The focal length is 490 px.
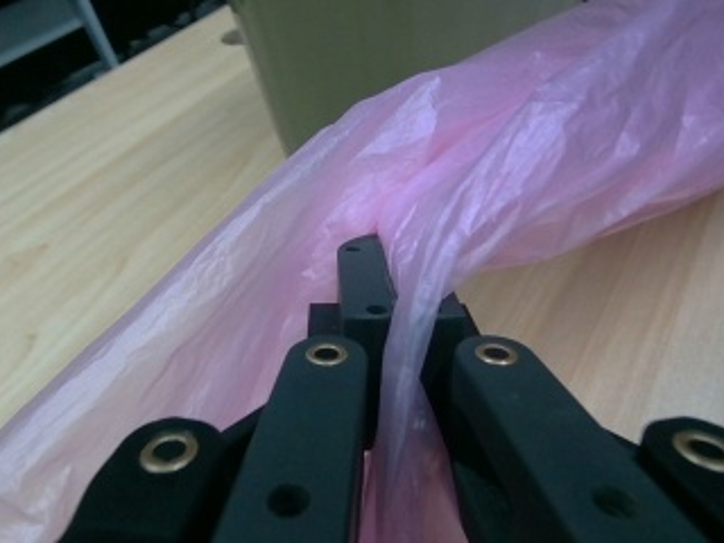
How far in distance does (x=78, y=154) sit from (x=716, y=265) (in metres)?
0.43

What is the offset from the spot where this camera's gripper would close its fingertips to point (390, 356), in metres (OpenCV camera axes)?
(0.000, 0.013, -0.024)

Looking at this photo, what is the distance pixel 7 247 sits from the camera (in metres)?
0.31

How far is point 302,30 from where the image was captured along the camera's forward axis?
20.9 cm

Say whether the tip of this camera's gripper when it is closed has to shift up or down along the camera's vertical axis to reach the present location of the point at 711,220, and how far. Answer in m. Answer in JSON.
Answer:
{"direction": "up", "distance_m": 0.029}

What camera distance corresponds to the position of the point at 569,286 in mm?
241

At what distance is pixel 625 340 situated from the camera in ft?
0.72

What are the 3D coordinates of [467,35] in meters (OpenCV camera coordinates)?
(0.042, -0.095, 0.198)

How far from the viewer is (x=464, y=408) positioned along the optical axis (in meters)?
0.07

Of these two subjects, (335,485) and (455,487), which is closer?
(335,485)

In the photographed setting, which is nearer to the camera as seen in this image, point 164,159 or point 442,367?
point 442,367

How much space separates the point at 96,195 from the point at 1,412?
16.6 centimetres

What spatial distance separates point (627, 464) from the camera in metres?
0.05

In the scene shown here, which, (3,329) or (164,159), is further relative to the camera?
(164,159)

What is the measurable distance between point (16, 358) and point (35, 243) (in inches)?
3.74

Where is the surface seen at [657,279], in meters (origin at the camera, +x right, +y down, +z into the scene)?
(0.140, 0.004, 0.239)

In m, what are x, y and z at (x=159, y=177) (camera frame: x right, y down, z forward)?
(-0.144, -0.067, 0.342)

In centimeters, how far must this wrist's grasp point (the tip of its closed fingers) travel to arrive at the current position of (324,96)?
14.9

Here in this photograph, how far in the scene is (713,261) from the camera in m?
0.24

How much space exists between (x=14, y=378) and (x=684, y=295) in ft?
1.07

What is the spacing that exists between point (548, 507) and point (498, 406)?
16 mm

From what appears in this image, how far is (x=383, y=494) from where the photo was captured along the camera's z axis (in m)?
0.08

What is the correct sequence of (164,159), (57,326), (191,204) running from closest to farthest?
(57,326) < (191,204) < (164,159)

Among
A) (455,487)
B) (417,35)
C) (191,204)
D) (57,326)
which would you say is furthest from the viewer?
(191,204)

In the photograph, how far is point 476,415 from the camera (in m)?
0.07

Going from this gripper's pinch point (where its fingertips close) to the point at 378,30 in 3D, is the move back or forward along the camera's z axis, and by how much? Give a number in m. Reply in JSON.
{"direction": "forward", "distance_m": 0.088}

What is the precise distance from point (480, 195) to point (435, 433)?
5.3cm
